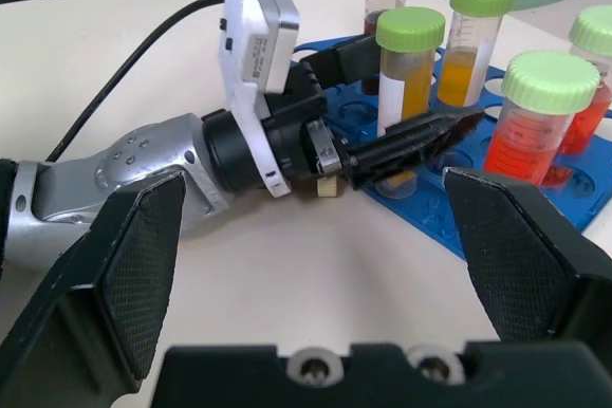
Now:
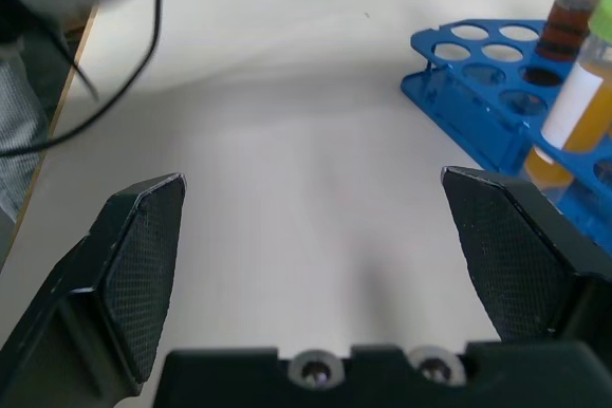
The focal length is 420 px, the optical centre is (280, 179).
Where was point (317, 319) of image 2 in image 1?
hidden
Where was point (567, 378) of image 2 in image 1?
on the gripper
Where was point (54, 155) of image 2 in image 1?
out of view
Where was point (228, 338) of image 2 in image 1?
hidden
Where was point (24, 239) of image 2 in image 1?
out of view
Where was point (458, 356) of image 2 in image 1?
on the gripper
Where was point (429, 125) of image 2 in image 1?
hidden
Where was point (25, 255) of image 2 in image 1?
out of view
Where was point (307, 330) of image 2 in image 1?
hidden
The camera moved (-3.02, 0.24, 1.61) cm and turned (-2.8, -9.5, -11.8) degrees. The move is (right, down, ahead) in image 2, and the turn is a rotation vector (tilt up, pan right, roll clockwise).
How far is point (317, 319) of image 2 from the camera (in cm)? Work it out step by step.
Match in image 1: hidden, so can't triangulate
Depth by eye ~ 20.5 cm
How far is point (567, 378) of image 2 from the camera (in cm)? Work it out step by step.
Match in image 1: it moves with the camera, so can't triangulate
Depth by eye ~ 4.7 cm
